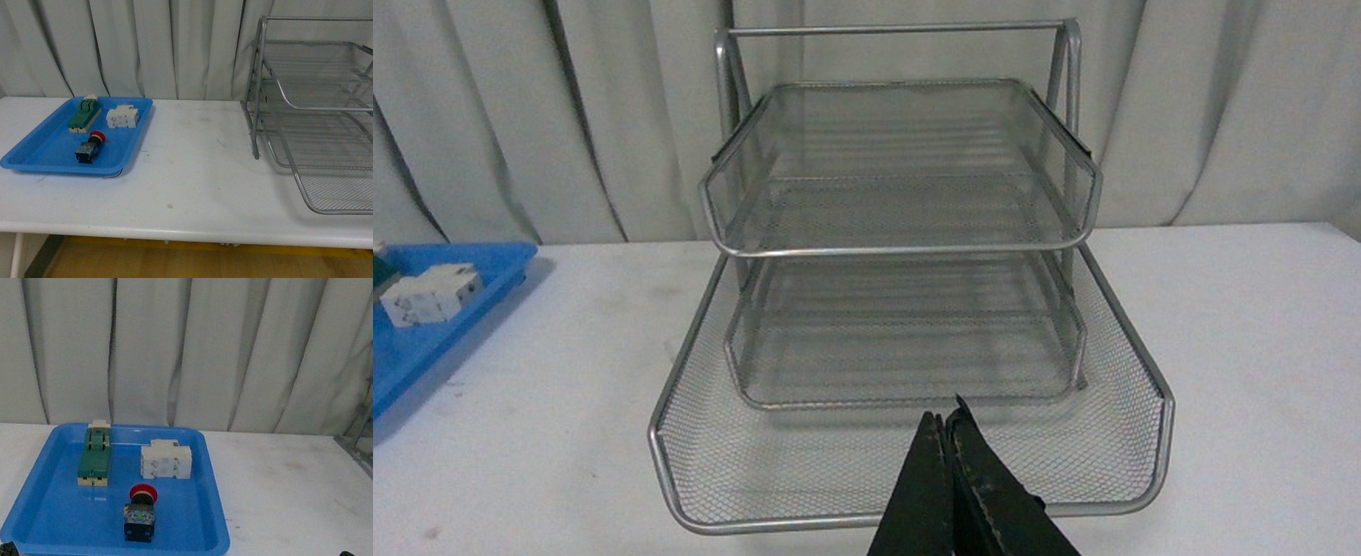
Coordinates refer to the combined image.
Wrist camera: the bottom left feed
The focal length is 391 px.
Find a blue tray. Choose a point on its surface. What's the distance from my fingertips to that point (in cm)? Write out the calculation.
Where the fingertips would meet: at (169, 548), depth ≈ 10.2 cm
Blue tray: at (58, 530), depth ≈ 49.8 cm
Ahead = object depth - fingertip depth = 49.8 - 10.2 = 39.6 cm
Right of the fingertips ≈ -10.6 cm
Down from the fingertips ≈ 6.1 cm
Total distance = sqrt(ahead^2 + right^2 + down^2) = sqrt(39.6^2 + (-10.6)^2 + 6.1^2) = 41.4 cm
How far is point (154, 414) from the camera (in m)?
0.724
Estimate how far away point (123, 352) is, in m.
0.660
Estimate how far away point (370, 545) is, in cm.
48.9
